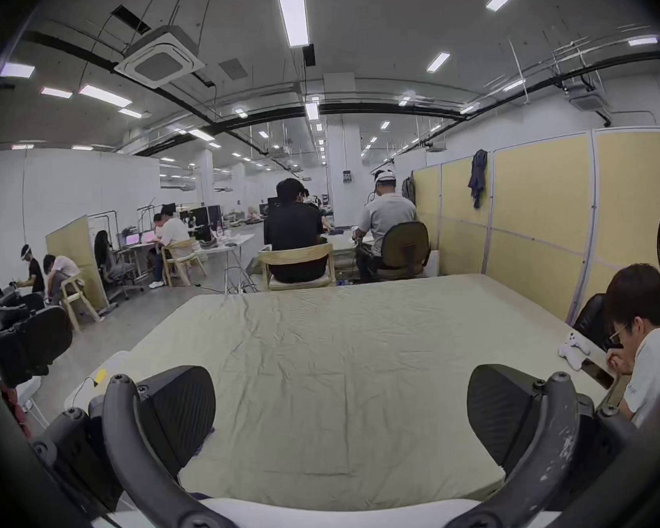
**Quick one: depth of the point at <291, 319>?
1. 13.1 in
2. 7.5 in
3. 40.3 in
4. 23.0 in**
3.

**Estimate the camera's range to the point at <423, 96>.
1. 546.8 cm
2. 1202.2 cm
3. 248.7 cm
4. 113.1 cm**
1.

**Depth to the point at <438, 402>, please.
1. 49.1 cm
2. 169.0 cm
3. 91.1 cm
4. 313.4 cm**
1.

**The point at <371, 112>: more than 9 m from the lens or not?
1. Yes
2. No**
2.

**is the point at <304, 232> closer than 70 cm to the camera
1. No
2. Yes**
1.

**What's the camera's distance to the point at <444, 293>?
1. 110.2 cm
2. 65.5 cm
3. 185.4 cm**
1.

